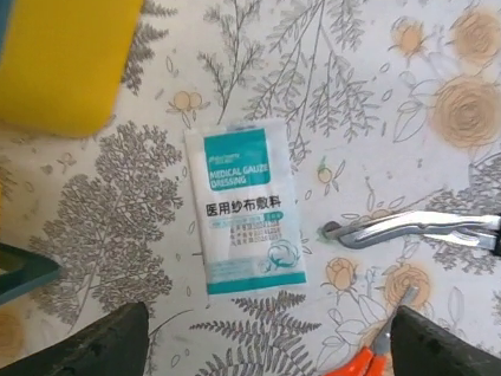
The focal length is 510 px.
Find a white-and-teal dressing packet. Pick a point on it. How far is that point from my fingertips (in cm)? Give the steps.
Where the fingertips would meet: at (265, 316), depth ≈ 14.9 cm
White-and-teal dressing packet: at (238, 153), depth ≈ 29.5 cm
Ahead = object depth − fingertip depth = 29.5 − 14.9 = 14.6 cm
Right of the fingertips ≈ -1.8 cm
Down from the fingertips ≈ -7.6 cm
Straight-line distance = √(ahead² + right² + down²) = √(14.6² + (-1.8)² + (-7.6)²) = 16.6 cm
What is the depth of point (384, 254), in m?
0.30
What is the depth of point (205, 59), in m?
0.29
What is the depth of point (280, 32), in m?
0.29
